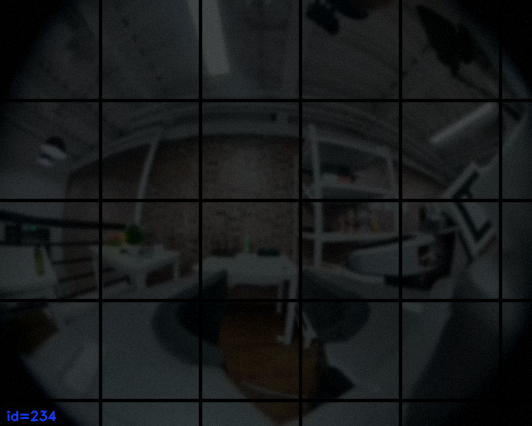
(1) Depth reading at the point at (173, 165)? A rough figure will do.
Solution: Measured from the camera, the point at (173, 165) is 1.5 m away.
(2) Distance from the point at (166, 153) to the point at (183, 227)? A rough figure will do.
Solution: Measured in 3D, the distance from the point at (183, 227) to the point at (166, 153) is 1.2 m.
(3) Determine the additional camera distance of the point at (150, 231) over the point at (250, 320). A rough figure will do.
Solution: In this image, the point at (150, 231) is behind the point at (250, 320) by roughly 0.3 m.
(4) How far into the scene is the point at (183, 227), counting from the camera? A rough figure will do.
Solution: The camera's distance to the point at (183, 227) comes out to 1.4 m.
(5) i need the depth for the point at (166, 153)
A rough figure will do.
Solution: In this image, the depth of the point at (166, 153) is roughly 1.5 m.
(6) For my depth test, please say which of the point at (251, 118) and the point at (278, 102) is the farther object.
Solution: From the camera's viewpoint, the farther of the point at (251, 118) and the point at (278, 102) is the point at (251, 118).
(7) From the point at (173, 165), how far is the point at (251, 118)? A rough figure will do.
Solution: Measured point to point, the point at (173, 165) and the point at (251, 118) are 1.4 m apart.
